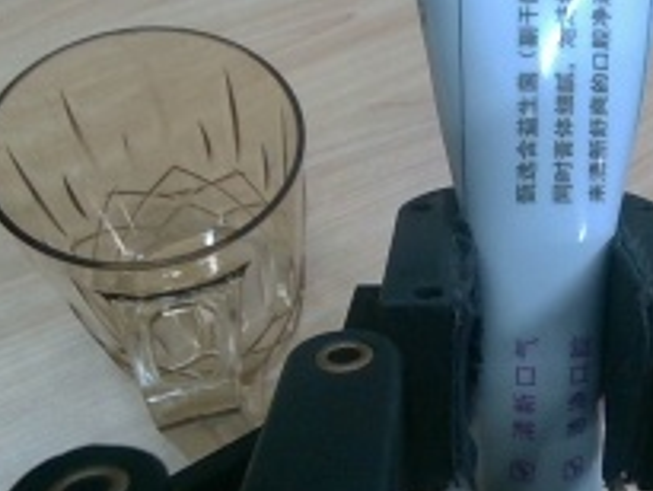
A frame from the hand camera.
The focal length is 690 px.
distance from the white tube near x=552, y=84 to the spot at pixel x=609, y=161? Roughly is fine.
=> about 13 mm
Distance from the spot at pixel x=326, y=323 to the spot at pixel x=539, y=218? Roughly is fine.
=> about 188 mm
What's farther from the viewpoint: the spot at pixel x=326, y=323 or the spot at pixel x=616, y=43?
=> the spot at pixel x=326, y=323
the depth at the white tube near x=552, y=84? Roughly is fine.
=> about 80 mm
